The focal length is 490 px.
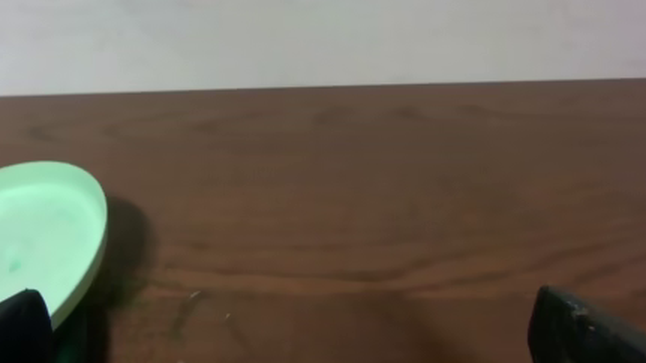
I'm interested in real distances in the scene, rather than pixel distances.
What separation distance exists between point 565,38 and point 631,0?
7.4cm

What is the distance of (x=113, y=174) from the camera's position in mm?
447

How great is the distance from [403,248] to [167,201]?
201 mm

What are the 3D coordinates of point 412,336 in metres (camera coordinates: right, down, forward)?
(0.053, 0.092, 0.300)

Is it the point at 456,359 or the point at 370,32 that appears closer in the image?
the point at 456,359

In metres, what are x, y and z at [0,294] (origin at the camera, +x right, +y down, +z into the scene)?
(-0.206, 0.073, 0.297)

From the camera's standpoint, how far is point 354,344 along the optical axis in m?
0.296

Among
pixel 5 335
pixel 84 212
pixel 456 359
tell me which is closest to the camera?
pixel 5 335

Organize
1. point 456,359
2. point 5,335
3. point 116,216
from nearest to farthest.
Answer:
point 5,335 < point 456,359 < point 116,216

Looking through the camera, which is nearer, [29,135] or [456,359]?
[456,359]

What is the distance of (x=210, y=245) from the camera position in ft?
1.202

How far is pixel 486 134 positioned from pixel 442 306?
23.9 centimetres

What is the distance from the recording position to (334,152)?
47.8 centimetres

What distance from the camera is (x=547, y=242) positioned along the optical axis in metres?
0.370

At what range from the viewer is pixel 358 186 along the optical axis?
429 mm

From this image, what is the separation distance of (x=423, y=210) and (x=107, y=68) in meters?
0.426

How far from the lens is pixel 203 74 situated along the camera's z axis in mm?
589

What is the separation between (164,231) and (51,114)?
290mm

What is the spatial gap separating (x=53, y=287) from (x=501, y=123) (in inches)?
17.26

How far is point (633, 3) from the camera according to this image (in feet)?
1.837

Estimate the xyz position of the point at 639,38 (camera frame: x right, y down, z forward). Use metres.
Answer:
(0.364, -0.166, 0.583)

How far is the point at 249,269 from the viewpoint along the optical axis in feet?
1.138

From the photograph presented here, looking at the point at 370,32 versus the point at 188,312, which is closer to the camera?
the point at 188,312
